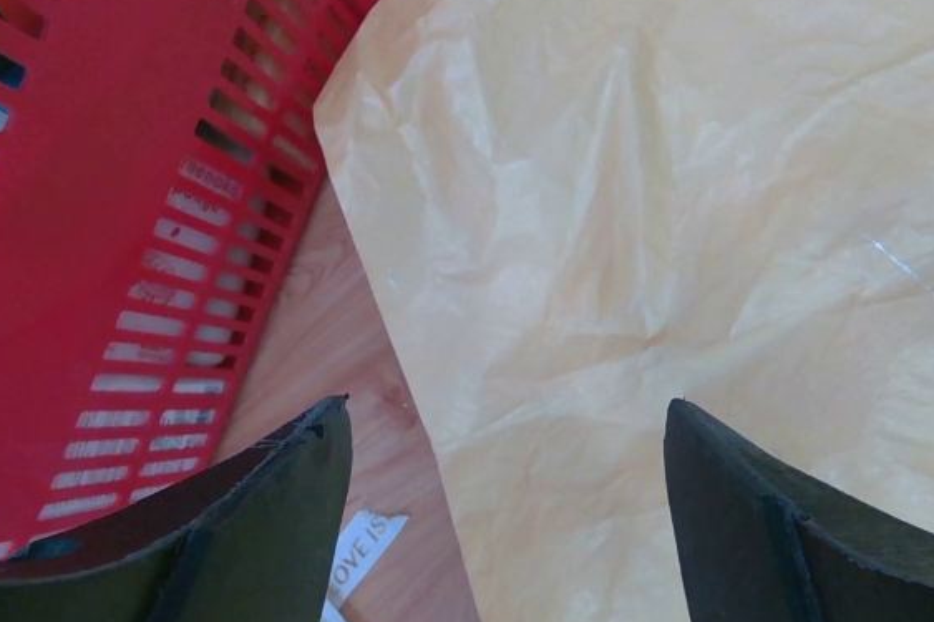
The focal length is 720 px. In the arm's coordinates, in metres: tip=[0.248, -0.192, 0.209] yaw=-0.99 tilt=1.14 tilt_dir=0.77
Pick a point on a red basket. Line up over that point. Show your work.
Red basket: at (32, 312)
Where the gripper would land: (666, 448)
Offset right in the picture ≈ -0.217 m
Offset up in the picture ≈ 0.047 m
Picture right, in the arm's axes = (cos(yaw), sin(yaw)) = (cos(-0.99), sin(-0.99)) = (0.549, -0.836)
Picture up, in the arm's axes = (-sin(yaw), cos(yaw)) = (0.836, 0.549)
Move = offset right × picture right + offset up × picture up = -0.217 × (0.549, -0.836) + 0.047 × (0.836, 0.549) = (-0.080, 0.207) m
New position = tip + move = (0.248, -0.192) + (-0.080, 0.207) = (0.168, 0.015) m
Length of the move = √((-0.080)² + 0.207²) = 0.222 m
Lined up already (within 0.02 m)? 0.222 ≥ 0.02, so no
